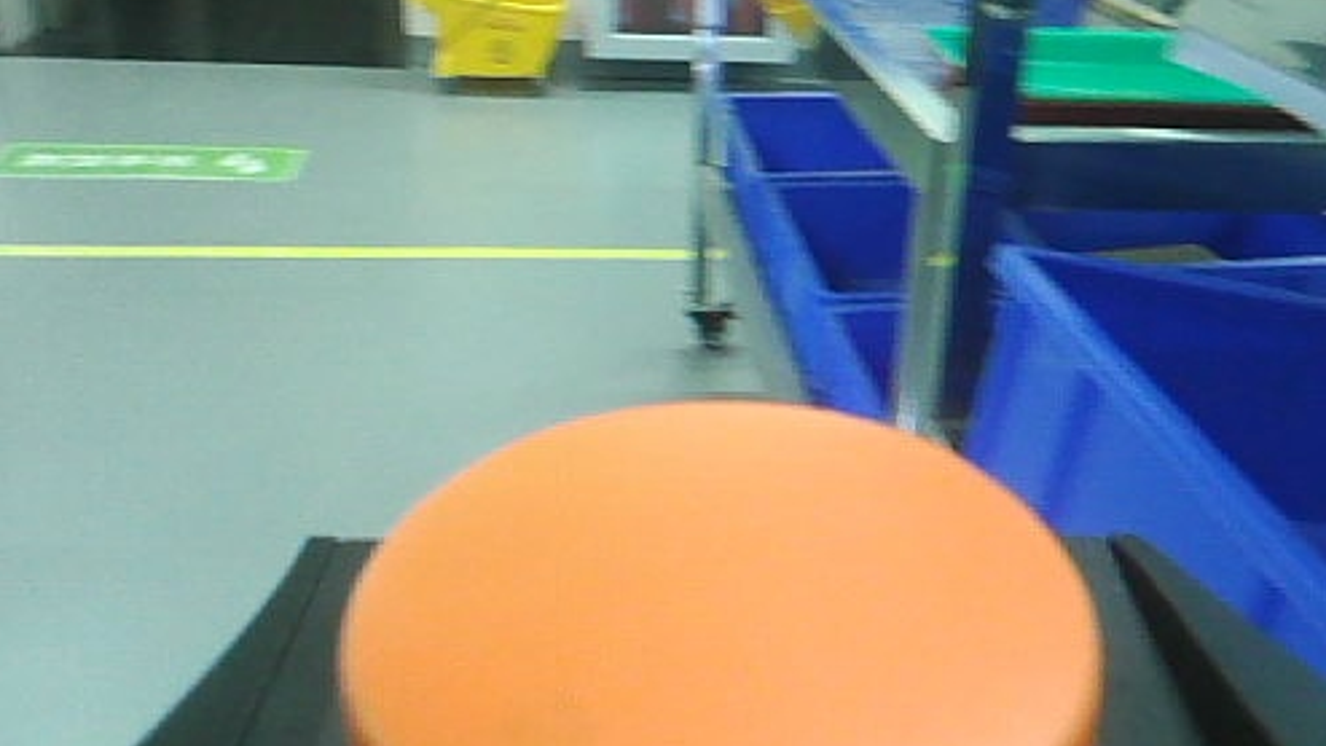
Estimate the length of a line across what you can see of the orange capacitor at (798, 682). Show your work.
Physical size ≈ 4.6 cm
Endpoints: (342, 682), (1101, 682)
Size in pixels = 1101 − 342 = 759 px
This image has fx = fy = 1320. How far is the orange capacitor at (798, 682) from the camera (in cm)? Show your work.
Distance from the camera = focal length × physical size ÷ size in pixels = 1320 × 4.6 ÷ 759 = 8.0 cm
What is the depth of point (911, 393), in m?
1.062
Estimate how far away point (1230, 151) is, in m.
1.020
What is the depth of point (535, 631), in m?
0.082
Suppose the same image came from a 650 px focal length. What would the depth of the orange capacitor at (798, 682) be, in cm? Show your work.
Distance from the camera = focal length × physical size ÷ size in pixels = 650 × 4.6 ÷ 759 = 3.9 cm
